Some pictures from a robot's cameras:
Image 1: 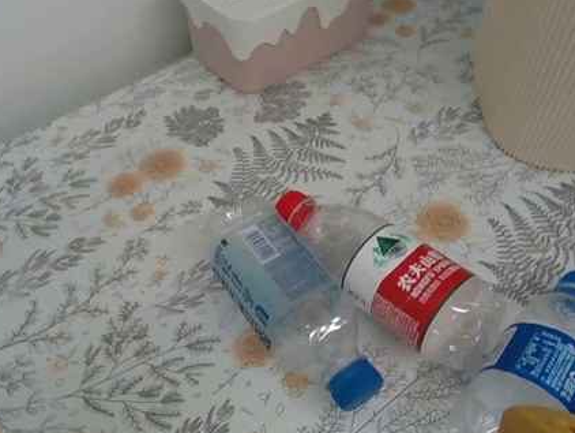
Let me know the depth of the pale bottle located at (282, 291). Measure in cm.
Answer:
34.8 centimeters.
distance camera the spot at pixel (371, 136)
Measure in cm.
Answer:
51.8 centimeters.
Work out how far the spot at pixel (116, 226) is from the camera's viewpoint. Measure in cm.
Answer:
44.9 centimeters.
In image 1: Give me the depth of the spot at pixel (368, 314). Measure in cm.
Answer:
39.9 centimeters.
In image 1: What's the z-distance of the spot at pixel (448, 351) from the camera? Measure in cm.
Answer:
33.0 centimeters.
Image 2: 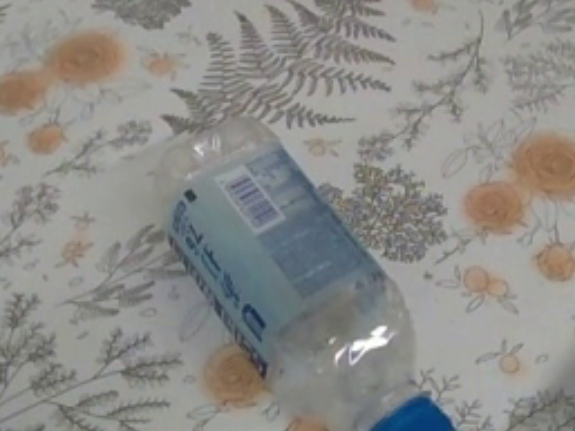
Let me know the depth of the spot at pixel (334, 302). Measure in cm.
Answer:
33.5 centimeters.
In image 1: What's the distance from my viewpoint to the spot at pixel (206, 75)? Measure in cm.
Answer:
57.9 centimeters.
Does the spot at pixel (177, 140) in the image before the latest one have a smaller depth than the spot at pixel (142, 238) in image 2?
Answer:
No.
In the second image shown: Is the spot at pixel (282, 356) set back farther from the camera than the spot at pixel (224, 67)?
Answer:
No.
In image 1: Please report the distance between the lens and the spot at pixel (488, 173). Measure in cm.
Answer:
48.9 centimeters.
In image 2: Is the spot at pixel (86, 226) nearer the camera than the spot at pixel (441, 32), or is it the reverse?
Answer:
The spot at pixel (86, 226).
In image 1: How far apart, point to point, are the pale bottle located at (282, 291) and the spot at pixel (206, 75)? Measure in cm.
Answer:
31.6 centimeters.
